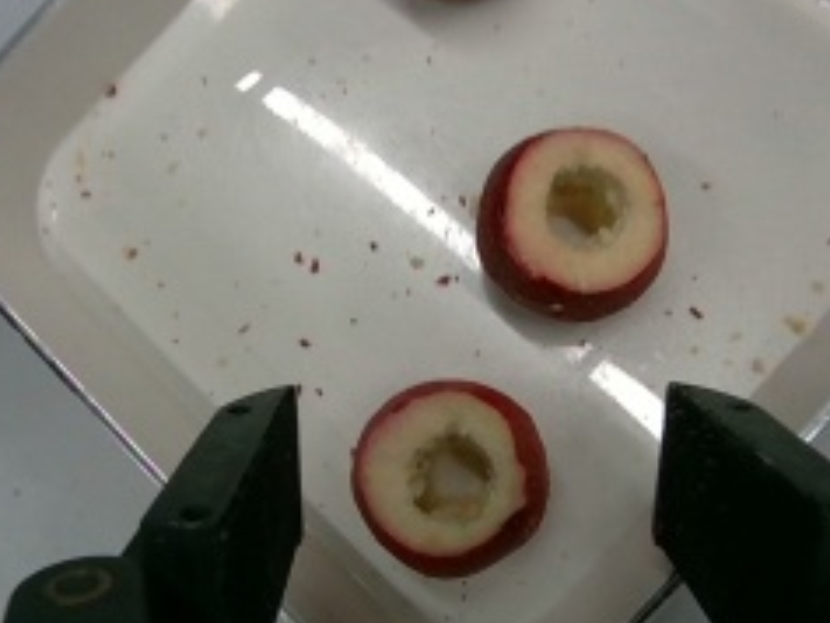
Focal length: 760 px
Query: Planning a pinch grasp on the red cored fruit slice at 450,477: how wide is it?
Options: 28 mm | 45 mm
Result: 28 mm
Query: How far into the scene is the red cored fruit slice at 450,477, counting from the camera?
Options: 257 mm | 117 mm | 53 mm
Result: 117 mm
